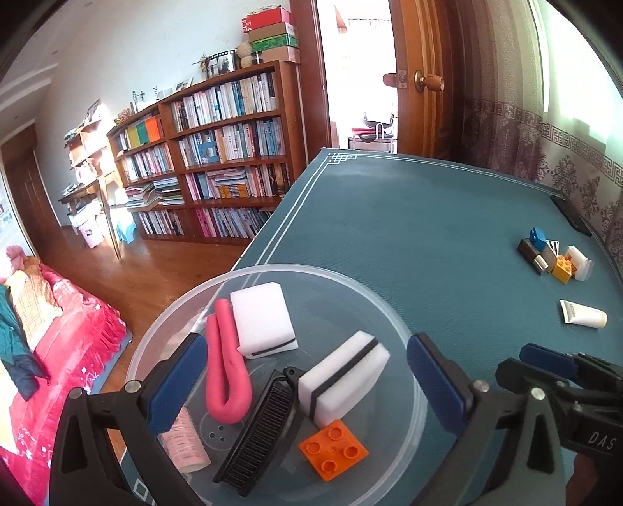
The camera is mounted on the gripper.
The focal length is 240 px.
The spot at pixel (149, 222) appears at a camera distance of 1720 mm.
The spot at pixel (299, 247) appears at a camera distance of 301 mm.
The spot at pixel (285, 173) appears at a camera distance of 1222 mm.
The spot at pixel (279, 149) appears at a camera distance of 1124 mm.
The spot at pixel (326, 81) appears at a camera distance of 969 mm.
